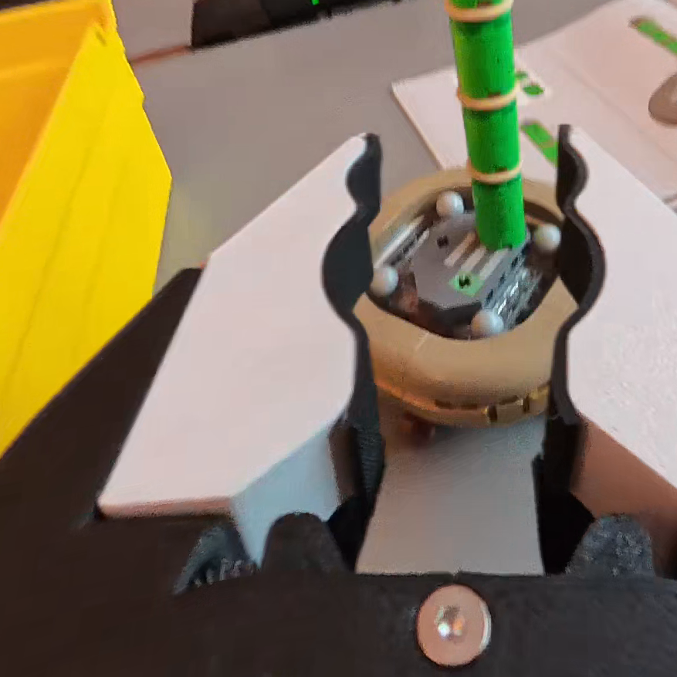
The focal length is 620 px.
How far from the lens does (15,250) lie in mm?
195

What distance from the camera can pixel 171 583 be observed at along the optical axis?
0.068m

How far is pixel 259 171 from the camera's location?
0.350 metres

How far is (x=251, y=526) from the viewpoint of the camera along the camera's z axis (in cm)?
7.4

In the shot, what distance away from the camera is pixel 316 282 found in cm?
9.4

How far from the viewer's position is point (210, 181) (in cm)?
35.6

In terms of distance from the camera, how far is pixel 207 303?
0.308 ft

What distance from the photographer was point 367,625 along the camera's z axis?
0.189ft

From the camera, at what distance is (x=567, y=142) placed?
0.113 metres
